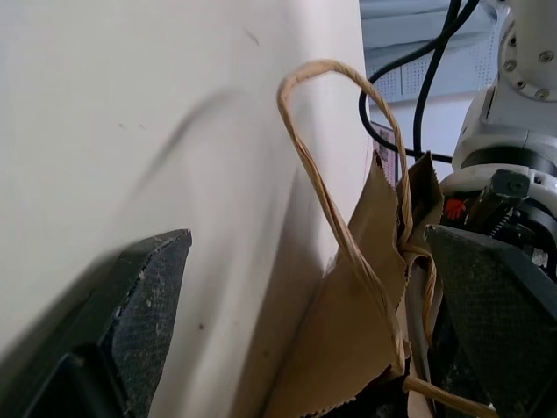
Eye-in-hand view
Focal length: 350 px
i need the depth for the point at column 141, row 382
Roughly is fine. 3 inches from the camera.
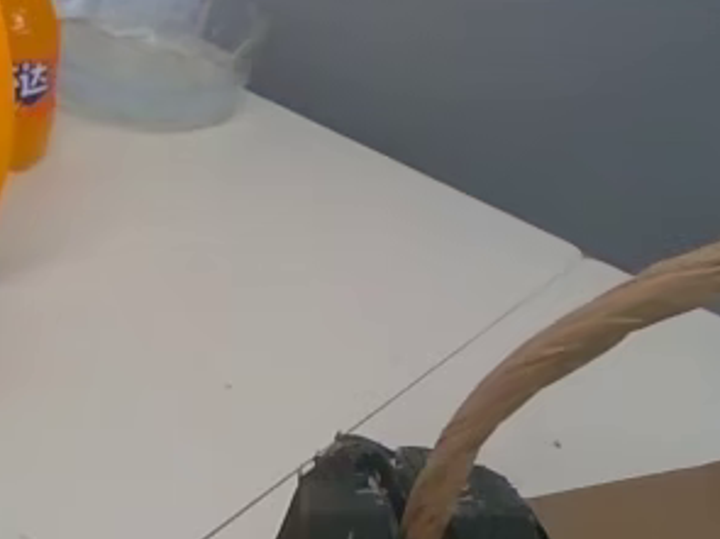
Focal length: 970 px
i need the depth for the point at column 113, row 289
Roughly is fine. 17 inches from the camera.
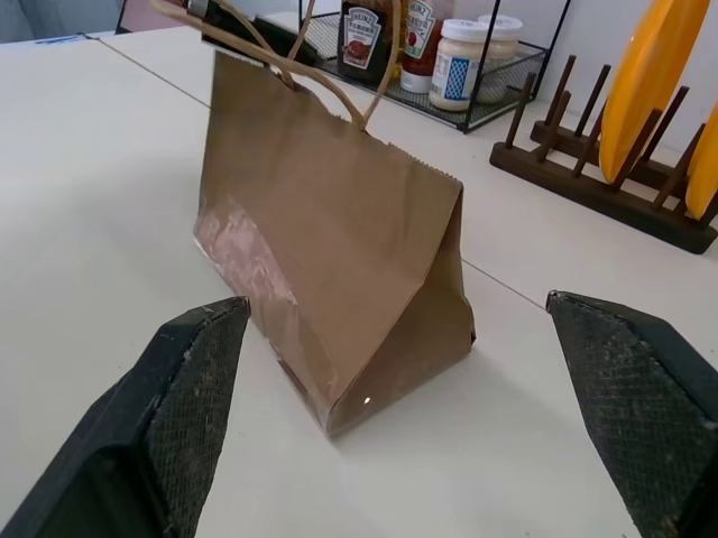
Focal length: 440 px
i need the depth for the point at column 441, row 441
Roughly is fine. 9 inches from the camera.
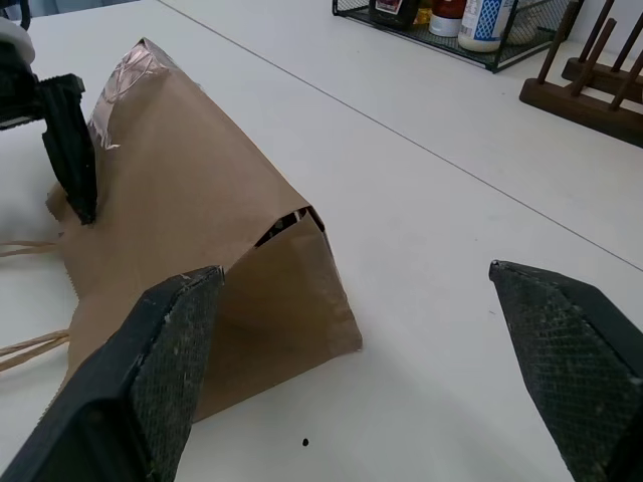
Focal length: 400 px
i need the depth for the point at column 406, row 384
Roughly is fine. 8 inches from the camera.
